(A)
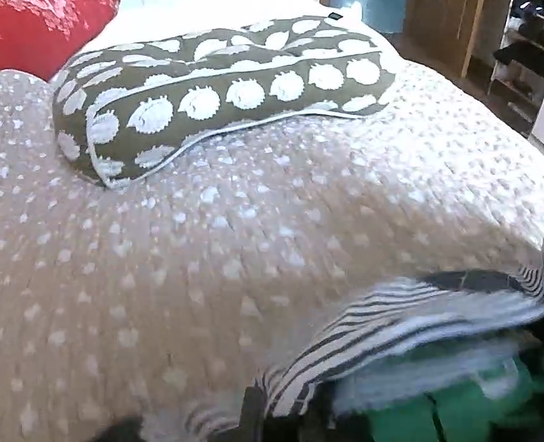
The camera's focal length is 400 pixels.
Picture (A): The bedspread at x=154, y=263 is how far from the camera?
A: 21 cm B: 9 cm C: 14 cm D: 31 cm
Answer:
D
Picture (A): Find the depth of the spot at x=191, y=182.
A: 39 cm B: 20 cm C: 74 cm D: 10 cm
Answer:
A
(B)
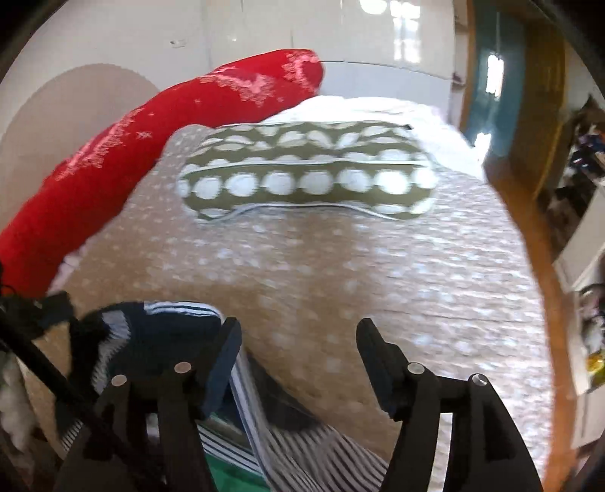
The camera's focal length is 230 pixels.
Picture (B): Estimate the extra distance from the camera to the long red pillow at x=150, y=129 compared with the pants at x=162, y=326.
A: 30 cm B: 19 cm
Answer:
B
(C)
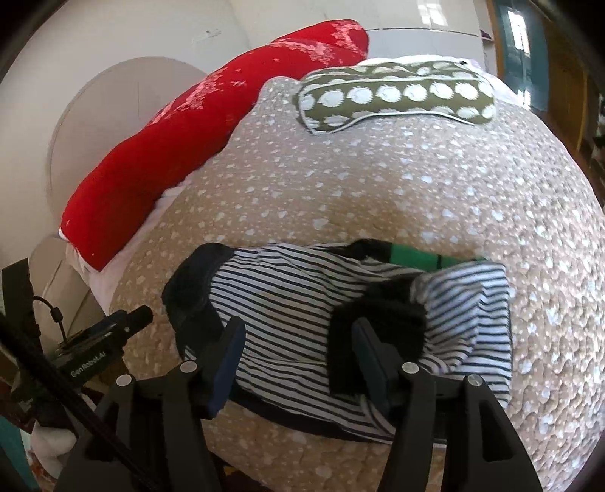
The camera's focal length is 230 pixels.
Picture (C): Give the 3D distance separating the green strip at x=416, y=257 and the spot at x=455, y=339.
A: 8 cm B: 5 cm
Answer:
A
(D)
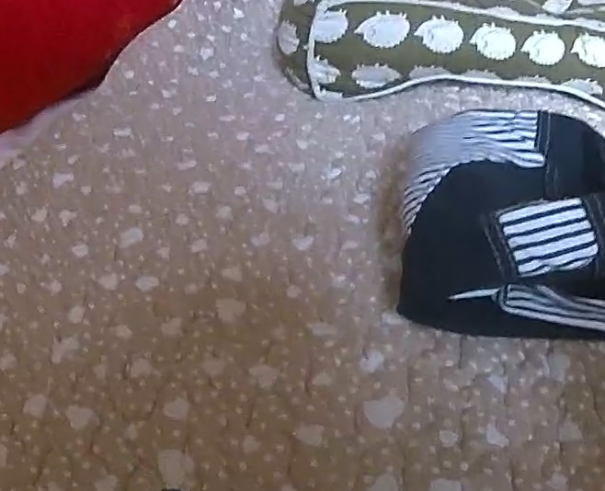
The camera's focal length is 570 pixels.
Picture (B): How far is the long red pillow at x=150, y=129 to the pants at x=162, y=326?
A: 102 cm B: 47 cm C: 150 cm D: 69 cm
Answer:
B
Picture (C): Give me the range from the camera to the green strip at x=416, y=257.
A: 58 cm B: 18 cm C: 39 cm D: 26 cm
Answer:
B
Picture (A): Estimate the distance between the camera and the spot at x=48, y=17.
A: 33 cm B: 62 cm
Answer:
B
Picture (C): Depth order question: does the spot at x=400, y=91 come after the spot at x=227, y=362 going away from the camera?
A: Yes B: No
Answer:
A
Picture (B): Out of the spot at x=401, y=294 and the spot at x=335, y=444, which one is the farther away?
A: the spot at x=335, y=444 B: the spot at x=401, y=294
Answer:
B
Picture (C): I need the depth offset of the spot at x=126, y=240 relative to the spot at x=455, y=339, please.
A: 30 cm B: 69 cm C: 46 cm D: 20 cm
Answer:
A
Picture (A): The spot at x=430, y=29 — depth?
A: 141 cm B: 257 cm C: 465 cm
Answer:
B
